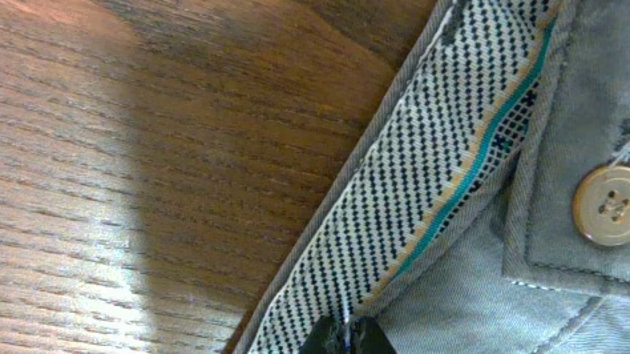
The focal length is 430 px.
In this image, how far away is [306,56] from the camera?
0.082m

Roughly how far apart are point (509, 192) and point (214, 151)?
60 mm

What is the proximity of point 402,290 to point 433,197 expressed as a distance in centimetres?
2.3

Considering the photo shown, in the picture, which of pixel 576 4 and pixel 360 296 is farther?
pixel 360 296

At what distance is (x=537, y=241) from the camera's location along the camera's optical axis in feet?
0.265

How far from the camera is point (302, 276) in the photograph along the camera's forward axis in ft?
0.299

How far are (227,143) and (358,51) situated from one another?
31mm

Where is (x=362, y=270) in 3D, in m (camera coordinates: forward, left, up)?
(0.091, -0.010, -0.020)

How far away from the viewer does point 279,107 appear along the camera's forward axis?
0.276ft

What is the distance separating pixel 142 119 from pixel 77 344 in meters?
0.052

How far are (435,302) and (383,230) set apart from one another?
0.021 meters

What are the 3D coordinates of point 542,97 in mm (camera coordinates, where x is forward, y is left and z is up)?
(77, -42, 15)

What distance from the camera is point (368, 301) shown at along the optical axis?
0.305ft

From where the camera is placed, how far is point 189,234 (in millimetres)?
90

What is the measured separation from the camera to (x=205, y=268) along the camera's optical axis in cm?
9.2

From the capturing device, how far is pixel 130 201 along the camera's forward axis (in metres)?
0.088

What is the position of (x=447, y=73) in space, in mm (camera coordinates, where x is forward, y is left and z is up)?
(79, -25, 19)

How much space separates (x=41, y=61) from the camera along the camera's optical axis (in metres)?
0.080
